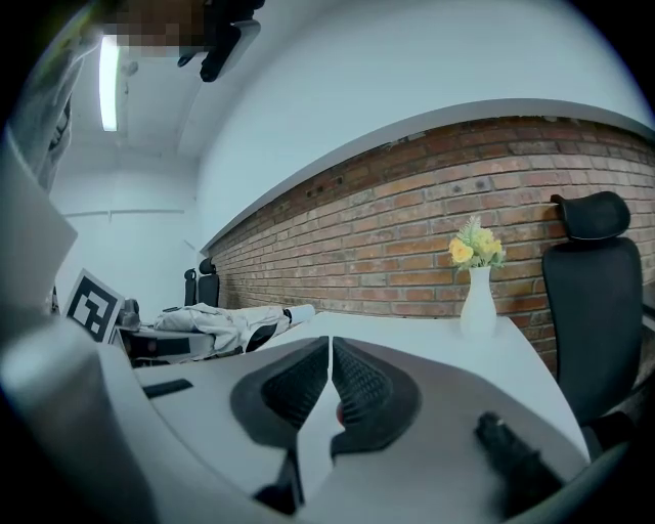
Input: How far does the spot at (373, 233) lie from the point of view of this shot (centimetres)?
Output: 62.1 centimeters
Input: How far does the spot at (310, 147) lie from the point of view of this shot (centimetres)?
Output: 59.1 centimeters
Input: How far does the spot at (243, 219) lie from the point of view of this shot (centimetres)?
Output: 118.1 centimeters
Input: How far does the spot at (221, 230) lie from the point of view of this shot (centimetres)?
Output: 135.4 centimeters
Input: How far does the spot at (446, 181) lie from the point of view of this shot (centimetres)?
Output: 43.3 centimeters
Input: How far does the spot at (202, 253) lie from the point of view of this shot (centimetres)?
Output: 223.6 centimeters
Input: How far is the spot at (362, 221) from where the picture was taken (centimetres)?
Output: 64.2 centimeters
